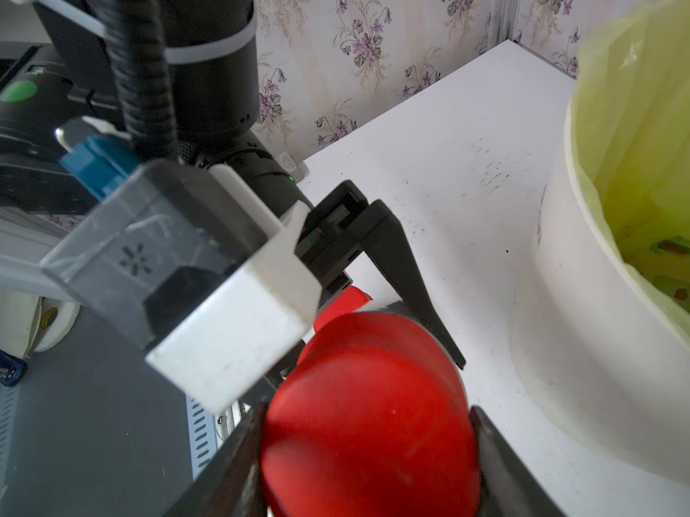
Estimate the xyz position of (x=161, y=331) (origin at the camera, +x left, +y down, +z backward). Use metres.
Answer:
(0.041, 0.016, -0.071)

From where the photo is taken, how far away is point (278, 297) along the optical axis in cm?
7.1

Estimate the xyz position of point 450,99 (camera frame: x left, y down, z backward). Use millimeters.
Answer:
(-222, -309, -587)

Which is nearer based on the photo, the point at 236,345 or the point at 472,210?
the point at 236,345

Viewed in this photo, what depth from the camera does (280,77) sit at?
0.567 metres

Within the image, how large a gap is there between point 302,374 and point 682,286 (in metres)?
0.412

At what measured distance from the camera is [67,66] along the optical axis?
5.25 inches

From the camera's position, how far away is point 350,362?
8.2 cm

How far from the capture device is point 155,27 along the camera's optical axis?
71 millimetres

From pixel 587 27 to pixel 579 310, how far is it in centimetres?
62.4

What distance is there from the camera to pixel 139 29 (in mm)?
69

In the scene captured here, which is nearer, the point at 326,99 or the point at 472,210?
the point at 472,210

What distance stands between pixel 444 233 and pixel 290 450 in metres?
0.427

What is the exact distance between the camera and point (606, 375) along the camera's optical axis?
0.449 ft

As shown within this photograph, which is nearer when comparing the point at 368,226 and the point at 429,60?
the point at 368,226

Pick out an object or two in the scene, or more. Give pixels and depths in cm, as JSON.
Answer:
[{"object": "lid", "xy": [371, 416], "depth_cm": 7.8}, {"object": "yellow-green avocado-print liner", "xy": [670, 134], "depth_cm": 20.2}]

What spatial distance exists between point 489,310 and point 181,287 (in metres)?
0.400

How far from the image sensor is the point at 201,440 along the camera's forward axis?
1.444ft
